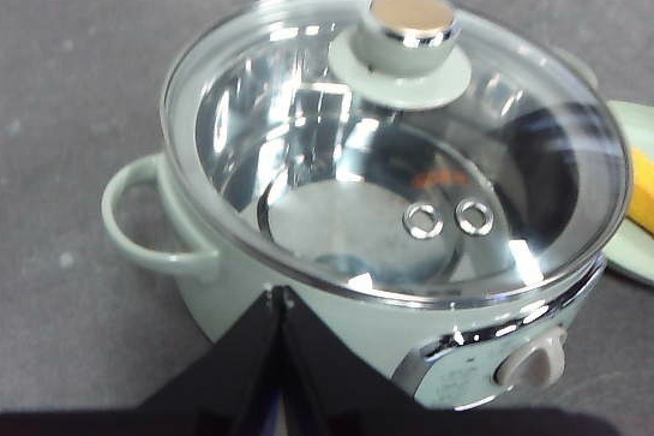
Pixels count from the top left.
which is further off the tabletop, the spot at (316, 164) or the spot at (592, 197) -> It's the spot at (592, 197).
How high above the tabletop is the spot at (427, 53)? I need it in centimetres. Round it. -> It's 19 centimetres up.
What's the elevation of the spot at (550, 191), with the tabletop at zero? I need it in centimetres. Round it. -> It's 12 centimetres up.
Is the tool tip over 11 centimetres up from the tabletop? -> Yes
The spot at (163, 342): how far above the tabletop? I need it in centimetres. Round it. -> It's 0 centimetres up.
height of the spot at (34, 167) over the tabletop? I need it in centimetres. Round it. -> Its height is 0 centimetres.
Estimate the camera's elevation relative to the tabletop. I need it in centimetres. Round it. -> The camera is at 33 centimetres.
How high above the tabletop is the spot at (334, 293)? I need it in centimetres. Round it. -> Its height is 14 centimetres.
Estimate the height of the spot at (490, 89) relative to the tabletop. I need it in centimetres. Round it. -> It's 13 centimetres up.
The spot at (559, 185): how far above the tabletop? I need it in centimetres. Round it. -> It's 12 centimetres up.
